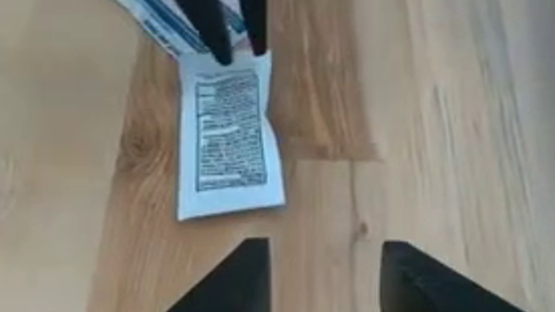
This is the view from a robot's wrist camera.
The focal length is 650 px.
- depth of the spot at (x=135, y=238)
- The camera is 19.8 centimetres from the spot at (x=135, y=238).
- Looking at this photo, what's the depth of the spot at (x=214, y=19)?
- 19.9 centimetres or so.
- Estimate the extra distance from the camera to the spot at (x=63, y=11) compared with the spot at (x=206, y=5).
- 4.9 centimetres, approximately.
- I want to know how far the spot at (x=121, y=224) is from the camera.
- 20.0 centimetres from the camera.
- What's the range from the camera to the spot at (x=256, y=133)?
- Depth: 21.4 centimetres.
